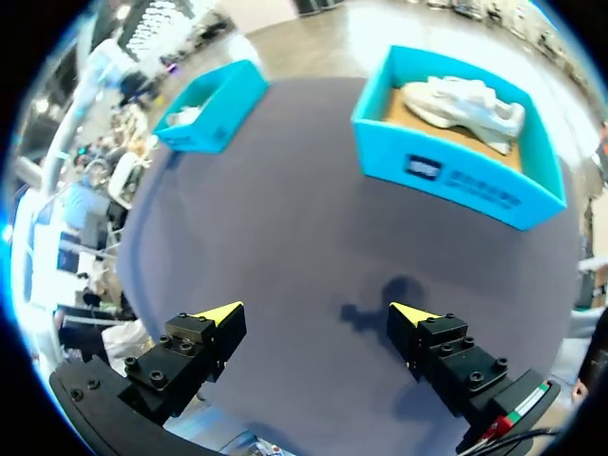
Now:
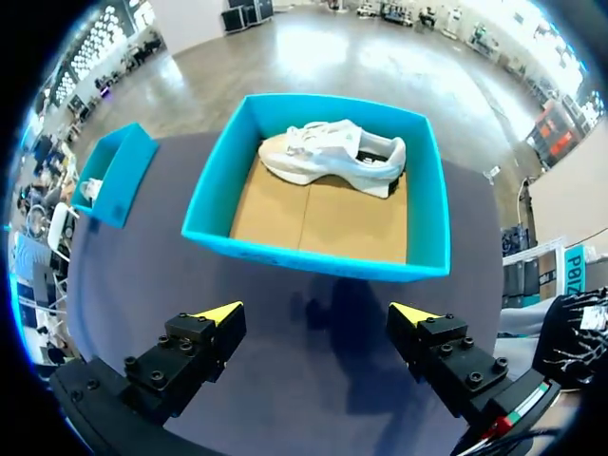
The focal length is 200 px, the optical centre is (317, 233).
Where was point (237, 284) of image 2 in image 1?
[379, 205]
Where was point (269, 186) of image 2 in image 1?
[410, 124]
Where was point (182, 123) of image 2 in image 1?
hidden
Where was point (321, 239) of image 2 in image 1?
hidden
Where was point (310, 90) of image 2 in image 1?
hidden
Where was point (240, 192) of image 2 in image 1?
hidden
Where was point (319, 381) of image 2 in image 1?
hidden
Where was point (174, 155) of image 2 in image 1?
[293, 92]
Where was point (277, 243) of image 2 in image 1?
hidden
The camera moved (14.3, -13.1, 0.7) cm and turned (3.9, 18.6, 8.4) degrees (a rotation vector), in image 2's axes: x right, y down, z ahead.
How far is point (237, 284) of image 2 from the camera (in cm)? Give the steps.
In image 1: (379, 205)
Lens distortion: too large to triangulate
Estimated depth ≈ 35.3 cm
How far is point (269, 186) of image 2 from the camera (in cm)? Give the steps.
In image 1: (410, 124)
Lens distortion: too large to triangulate
Estimated depth ≈ 40.4 cm
